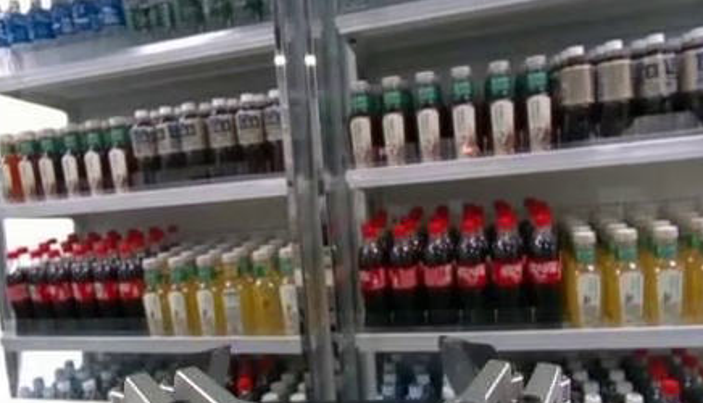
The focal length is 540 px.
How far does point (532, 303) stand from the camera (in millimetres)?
1109

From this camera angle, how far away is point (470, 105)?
1.137m

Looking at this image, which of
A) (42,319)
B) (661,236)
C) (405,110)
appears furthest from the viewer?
(42,319)

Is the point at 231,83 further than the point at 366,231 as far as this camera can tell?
Yes

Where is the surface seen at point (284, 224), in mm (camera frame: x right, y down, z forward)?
(-196, 69, 1542)

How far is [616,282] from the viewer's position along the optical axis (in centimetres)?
105.2

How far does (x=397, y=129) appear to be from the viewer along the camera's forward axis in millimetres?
1172

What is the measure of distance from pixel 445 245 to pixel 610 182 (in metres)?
0.530

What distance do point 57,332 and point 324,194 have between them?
853 mm

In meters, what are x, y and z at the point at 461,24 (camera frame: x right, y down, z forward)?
(0.249, -0.399, 1.257)

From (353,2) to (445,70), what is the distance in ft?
1.134

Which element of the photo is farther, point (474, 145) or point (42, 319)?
point (42, 319)

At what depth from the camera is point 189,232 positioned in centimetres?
159.2

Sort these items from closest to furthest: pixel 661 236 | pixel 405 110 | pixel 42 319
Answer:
pixel 661 236 < pixel 405 110 < pixel 42 319

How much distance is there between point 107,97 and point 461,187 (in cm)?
112.1

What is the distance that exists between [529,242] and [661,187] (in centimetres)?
49.4

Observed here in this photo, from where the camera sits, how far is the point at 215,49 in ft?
4.134

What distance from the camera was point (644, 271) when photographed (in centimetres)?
106.2

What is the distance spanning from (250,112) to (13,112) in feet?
4.715

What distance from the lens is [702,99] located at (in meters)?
1.061

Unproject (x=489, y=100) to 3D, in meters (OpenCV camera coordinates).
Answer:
(0.285, -0.208, 1.146)

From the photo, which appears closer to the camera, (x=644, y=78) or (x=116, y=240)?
(x=644, y=78)

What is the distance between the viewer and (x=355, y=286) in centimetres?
119.8
